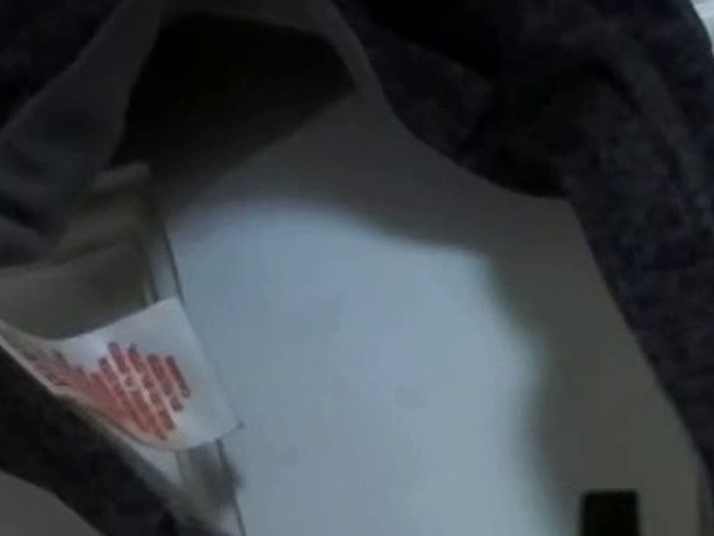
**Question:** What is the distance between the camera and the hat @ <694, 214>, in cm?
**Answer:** 20.3 centimetres.

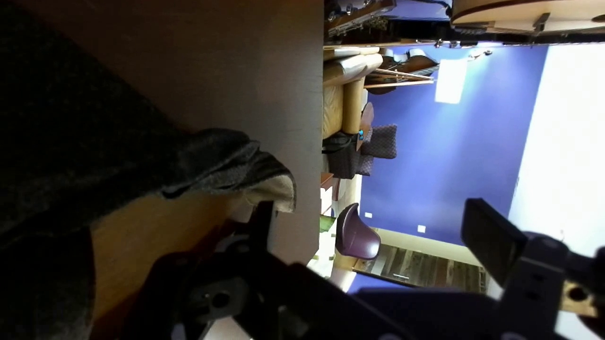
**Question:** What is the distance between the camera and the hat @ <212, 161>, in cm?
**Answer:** 17.5 centimetres.

